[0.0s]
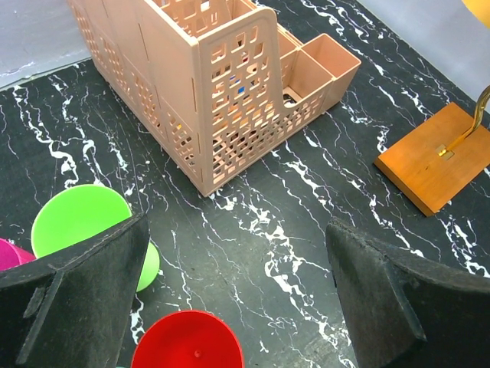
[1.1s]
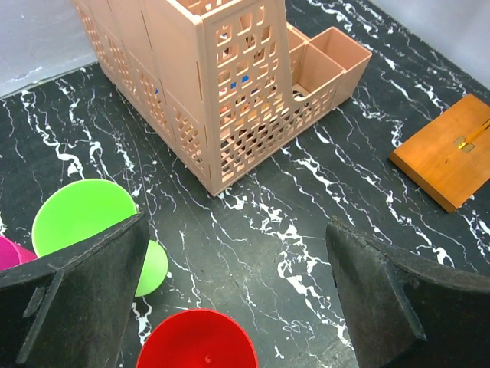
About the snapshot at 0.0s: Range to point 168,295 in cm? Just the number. 39.0
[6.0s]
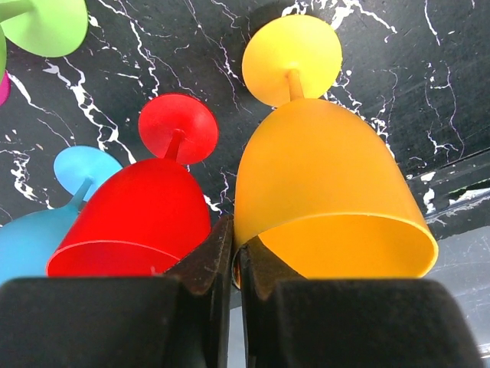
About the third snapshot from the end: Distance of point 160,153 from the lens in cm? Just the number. 47.8
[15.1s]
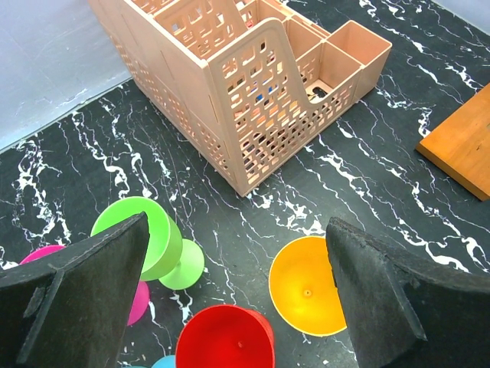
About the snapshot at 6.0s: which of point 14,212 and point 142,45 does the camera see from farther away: point 14,212
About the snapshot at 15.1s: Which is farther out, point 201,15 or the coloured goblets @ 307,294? coloured goblets @ 307,294
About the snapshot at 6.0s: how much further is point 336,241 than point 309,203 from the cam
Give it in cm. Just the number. 6.4
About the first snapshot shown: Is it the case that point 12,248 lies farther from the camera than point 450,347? Yes.
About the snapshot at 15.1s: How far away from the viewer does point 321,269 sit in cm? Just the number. 33.2
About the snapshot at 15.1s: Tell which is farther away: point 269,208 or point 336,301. point 269,208
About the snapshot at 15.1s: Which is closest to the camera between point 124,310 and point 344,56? point 124,310
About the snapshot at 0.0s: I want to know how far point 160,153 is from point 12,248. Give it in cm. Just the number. 26.0
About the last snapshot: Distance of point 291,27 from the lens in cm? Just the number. 51.1
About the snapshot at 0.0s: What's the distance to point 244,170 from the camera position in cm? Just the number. 47.6
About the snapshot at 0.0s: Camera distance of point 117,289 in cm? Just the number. 11.1
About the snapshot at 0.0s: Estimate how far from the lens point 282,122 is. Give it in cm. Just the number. 44.0
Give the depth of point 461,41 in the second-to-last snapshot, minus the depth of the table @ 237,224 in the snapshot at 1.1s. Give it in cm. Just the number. -18.6
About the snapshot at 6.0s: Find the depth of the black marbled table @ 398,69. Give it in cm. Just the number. 24.7
